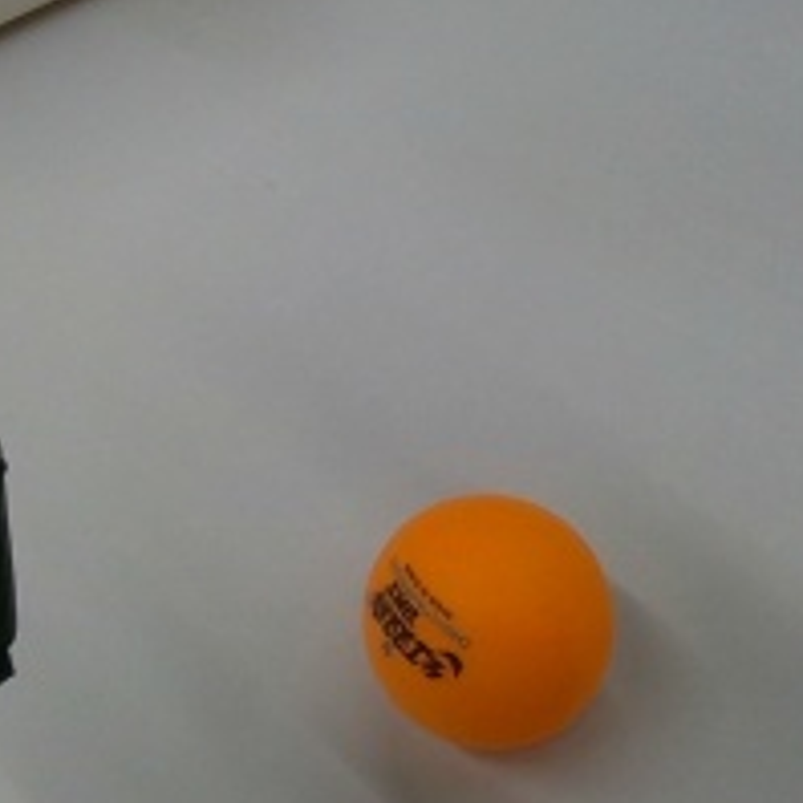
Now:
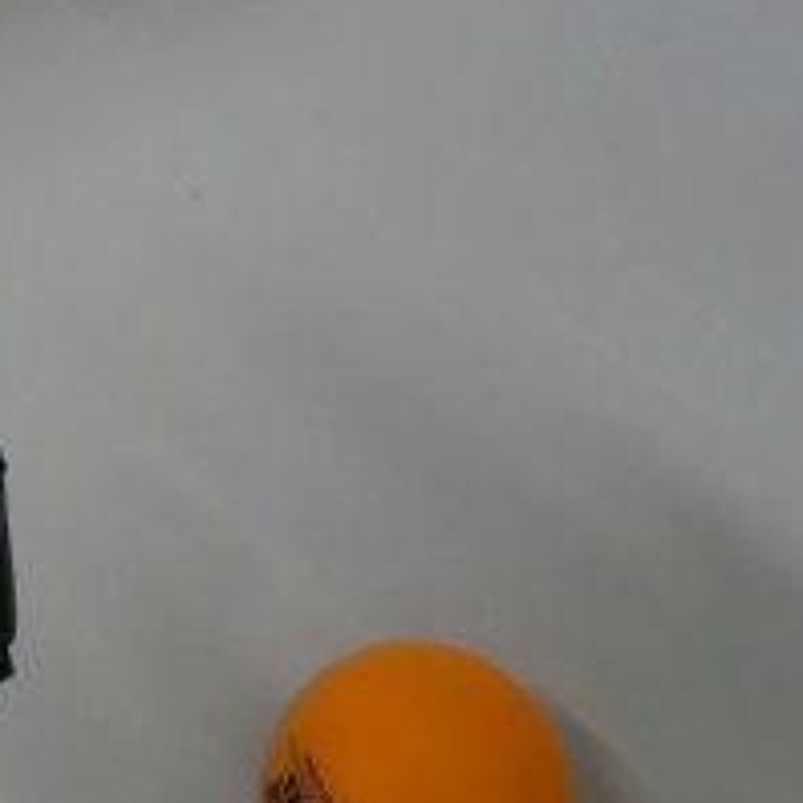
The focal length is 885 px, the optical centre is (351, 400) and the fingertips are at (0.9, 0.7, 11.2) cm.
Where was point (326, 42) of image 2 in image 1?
[377, 59]
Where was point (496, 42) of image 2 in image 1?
[526, 56]
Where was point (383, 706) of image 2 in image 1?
[463, 530]
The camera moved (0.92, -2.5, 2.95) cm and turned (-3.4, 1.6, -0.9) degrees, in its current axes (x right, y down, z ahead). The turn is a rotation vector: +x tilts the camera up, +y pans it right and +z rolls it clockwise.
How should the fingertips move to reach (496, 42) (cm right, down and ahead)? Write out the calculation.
Match in image 1: (526, 56)
Lens distortion: small
Corrected for the turn = (526, 56) rotated by (3.4, -1.6, 0.9) degrees = (510, -1)
Parallax in y = -1 - 42 = -43 px
Pixels from centre = -1 - 400 = -401 px
Depth = (focal length * move down - pixels from centre * move ahead) / parallax = (885 * (-2.5) - (-401) * 2.95) / (-43) = (-2212.5 - (-1182.95)) / (-43) = -1029.55 / (-43) = 23.9 cm
Right of the camera = (x - centre x) * depth / focal length = (496 - 351) * 23.9 / 885 = 3.9 cm
Down from the camera = (y - centre y) * depth / focal length = (42 - 400) * 23.9 / 885 = -9.7 cm
From the fingertips = (right, down, depth) - fingertips = (3.9, -9.7, 23.9) - (0.9, 0.7, 11.2) = (3.0, -10.4, 12.7) cm
Between the fingers? no
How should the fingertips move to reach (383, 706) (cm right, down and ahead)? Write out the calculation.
Match in image 1: (463, 530)
Lens distortion: small
Corrected for the turn = (463, 530) rotated by (3.4, -1.6, 0.9) degrees = (436, 478)
Parallax in y = 478 - 706 = -228 px
Pixels from centre = 478 - 400 = 78 px
Depth = (focal length * move down - pixels from centre * move ahead) / parallax = (885 * (-2.5) - 78 * 2.95) / (-228) = (-2212.5 - 230.1) / (-228) = -2442.6 / (-228) = 10.7 cm
Right of the camera = (x - centre x) * depth / focal length = (383 - 351) * 10.7 / 885 = 0.4 cm
Down from the camera = (y - centre y) * depth / focal length = (706 - 400) * 10.7 / 885 = 3.7 cm
From the fingertips = (right, down, depth) - fingertips = (0.4, 3.7, 10.7) - (0.9, 0.7, 11.2) = (-0.5, 3.0, -0.5) cm
Between the fingers? no
